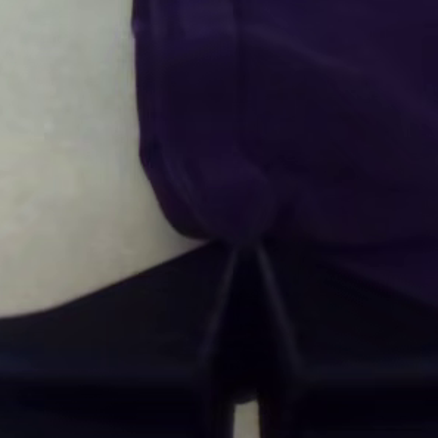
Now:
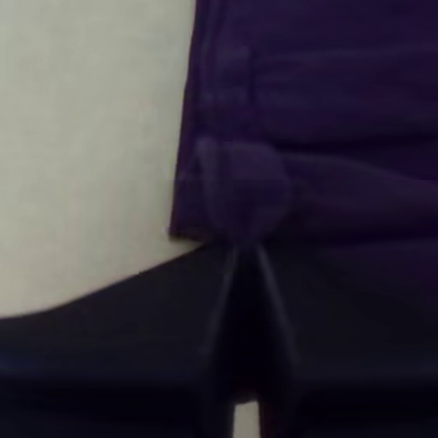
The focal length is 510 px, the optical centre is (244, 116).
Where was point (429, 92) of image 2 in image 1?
out of view
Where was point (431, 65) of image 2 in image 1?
out of view
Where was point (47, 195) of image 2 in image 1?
out of view
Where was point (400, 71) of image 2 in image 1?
out of view
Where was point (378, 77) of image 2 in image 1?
out of view
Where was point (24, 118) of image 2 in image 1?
out of view
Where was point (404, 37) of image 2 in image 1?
out of view
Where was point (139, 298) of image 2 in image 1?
on the gripper
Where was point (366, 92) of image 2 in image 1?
out of view
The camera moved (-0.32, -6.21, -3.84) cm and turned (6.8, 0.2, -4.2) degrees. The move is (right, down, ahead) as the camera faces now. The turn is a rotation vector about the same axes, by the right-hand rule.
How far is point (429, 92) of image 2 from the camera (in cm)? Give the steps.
Same point in image 1: out of view, so can't triangulate
Depth by eye ~ 19.6 cm
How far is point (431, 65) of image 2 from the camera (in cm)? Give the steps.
Same point in image 1: out of view, so can't triangulate
Depth by eye ~ 19.7 cm
